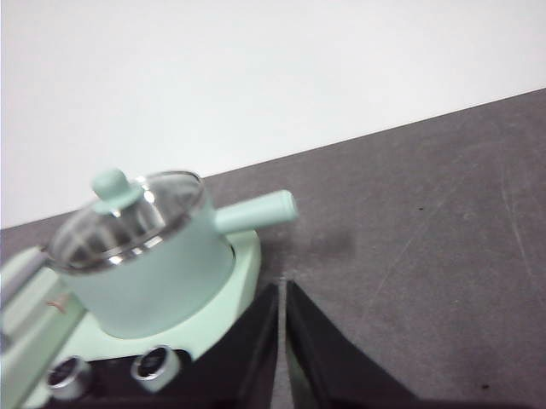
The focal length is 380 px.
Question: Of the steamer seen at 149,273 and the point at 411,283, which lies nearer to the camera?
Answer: The closer one is the steamer seen at 149,273.

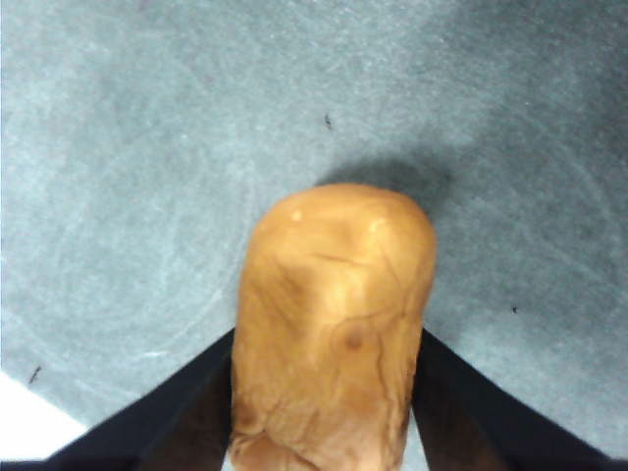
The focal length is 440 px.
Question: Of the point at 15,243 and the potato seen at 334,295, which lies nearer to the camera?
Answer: The closer one is the potato seen at 334,295.

